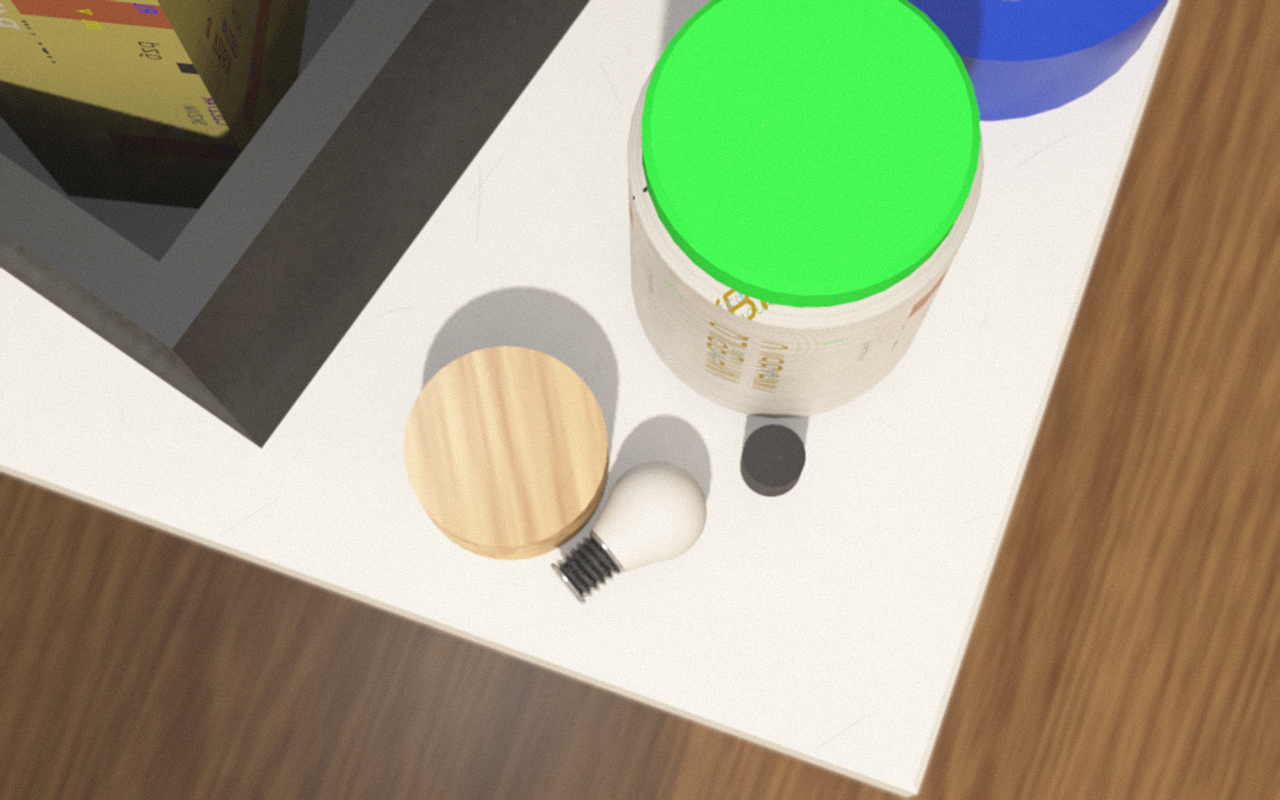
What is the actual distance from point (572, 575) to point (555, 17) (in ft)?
0.485

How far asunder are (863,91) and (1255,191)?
1.113m

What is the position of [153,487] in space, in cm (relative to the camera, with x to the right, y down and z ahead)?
(-12.8, 2.3, 62.1)

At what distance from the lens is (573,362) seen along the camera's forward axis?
62.8cm

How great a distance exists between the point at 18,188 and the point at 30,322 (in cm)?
12.3

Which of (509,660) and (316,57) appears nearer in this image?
(316,57)

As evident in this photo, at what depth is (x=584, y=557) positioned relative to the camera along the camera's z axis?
59.8 cm

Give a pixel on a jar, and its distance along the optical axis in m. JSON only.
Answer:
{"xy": [798, 196], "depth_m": 0.503}

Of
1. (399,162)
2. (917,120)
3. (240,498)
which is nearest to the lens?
(917,120)

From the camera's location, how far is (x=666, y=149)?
0.506 meters

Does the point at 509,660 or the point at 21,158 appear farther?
the point at 509,660

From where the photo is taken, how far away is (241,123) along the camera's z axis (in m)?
0.571

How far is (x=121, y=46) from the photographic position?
50.6cm

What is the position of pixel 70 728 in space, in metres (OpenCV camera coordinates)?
(-0.359, 0.207, 1.492)

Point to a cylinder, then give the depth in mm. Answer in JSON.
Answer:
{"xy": [507, 452], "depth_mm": 597}

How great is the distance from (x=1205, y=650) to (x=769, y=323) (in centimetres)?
105.0

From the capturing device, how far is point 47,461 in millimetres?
623

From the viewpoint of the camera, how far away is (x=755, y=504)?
620mm

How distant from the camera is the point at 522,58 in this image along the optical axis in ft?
2.035
